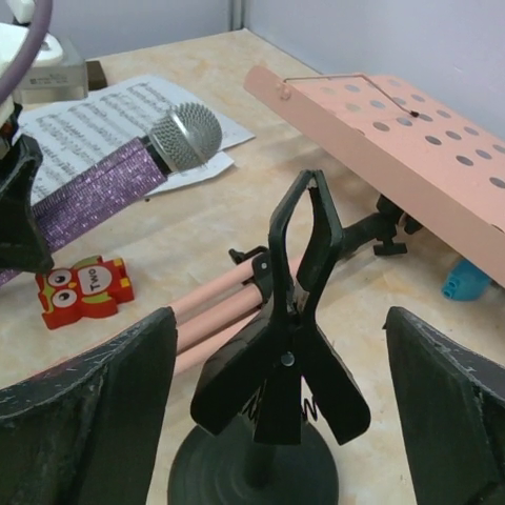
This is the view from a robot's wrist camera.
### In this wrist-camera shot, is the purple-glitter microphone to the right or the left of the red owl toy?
right

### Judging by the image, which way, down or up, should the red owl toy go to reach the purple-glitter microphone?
up

